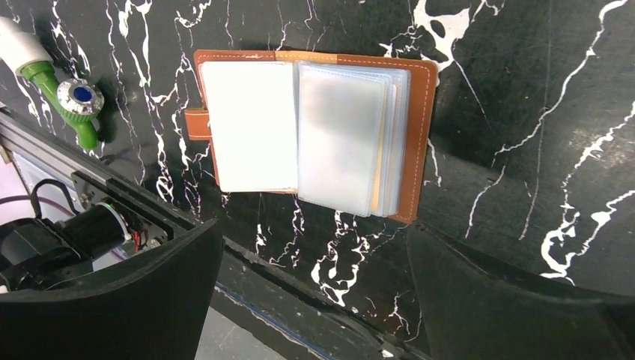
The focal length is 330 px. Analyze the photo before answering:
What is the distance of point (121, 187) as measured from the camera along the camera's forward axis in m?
0.416

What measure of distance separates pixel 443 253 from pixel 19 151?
2.328 ft

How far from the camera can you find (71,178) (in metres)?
0.486

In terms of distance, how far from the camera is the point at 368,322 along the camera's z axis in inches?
11.59

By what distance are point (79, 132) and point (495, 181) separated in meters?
0.409

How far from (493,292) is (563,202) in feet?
0.424

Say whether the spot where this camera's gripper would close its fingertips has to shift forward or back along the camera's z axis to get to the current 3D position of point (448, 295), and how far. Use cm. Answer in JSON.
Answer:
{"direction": "back", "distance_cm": 4.8}

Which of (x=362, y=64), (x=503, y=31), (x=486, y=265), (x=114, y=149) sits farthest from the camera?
(x=114, y=149)

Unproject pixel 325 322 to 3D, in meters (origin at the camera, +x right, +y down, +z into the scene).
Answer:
(0.008, 0.142, 0.332)

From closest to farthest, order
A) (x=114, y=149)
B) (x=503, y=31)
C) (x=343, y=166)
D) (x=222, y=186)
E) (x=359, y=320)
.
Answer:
(x=503, y=31), (x=343, y=166), (x=222, y=186), (x=359, y=320), (x=114, y=149)

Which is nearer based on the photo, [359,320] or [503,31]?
[503,31]

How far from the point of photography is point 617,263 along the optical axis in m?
0.170

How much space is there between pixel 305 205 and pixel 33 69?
12.84 inches

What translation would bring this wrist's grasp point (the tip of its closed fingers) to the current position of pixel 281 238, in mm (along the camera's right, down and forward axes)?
(-31, 31, 150)

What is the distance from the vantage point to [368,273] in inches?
10.40

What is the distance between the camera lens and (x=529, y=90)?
0.154 metres

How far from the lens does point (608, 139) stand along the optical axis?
14.8 cm

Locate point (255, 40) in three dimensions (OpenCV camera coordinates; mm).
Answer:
(-42, -96, 216)

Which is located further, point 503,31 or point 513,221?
point 513,221

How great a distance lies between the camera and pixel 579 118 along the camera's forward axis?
5.89 inches

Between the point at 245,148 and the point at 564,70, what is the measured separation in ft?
0.600

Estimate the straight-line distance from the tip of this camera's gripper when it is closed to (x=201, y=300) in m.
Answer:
0.056

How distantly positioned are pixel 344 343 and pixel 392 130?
0.244 m

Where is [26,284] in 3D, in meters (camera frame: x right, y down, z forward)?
(-0.295, 0.102, 0.325)

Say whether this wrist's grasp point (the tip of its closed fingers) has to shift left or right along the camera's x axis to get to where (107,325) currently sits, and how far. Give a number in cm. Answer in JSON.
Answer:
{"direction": "left", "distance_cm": 4.2}

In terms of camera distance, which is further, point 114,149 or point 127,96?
point 114,149

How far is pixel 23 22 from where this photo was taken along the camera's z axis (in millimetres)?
350
